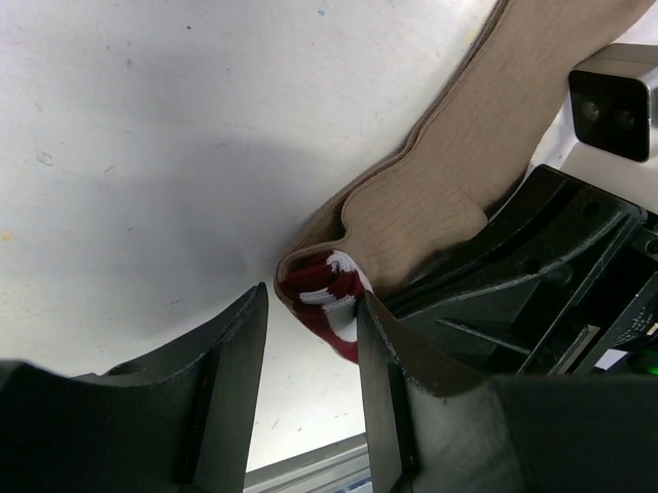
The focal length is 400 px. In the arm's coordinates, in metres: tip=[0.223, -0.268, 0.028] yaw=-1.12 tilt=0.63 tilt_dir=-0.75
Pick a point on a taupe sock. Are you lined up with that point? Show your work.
Taupe sock: pixel (422, 202)
Going straight down, the gripper lands at: (301, 286)
Gap right in the picture ≈ 0.066 m
Gap up in the picture ≈ 0.012 m
Picture right, in the arm's axes = (cos(yaw), sin(yaw)) = (cos(-1.12), sin(-1.12)) = (0.436, -0.900)
Picture up, in the arm's axes = (-sin(yaw), cos(yaw)) = (0.900, 0.436)
Move = gap right × picture right + gap up × picture up = 0.066 × (0.436, -0.900) + 0.012 × (0.900, 0.436) = (0.040, -0.054) m
Target = tip + move = (0.223, -0.268) + (0.040, -0.054) = (0.263, -0.322) m
Length of the move = √(0.040² + (-0.054)²) = 0.067 m
Lined up (within 0.02 m)? 0.067 ≥ 0.02, so no
